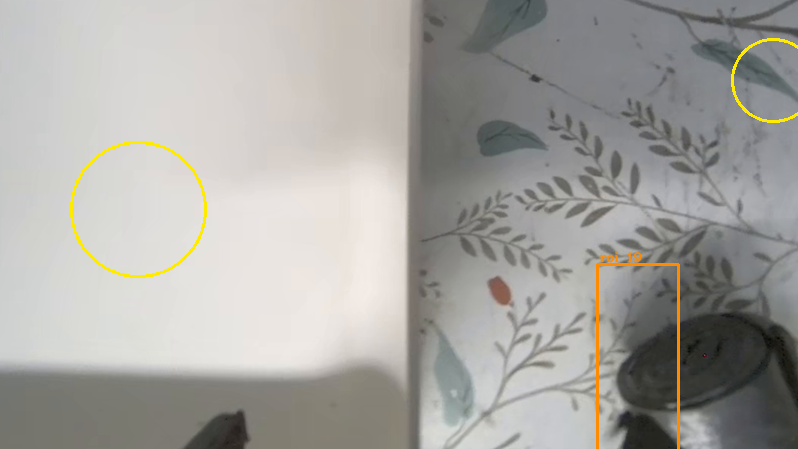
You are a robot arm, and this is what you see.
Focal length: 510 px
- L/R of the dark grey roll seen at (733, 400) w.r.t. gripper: Right
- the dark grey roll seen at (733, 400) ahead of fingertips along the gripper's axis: 2.8 cm
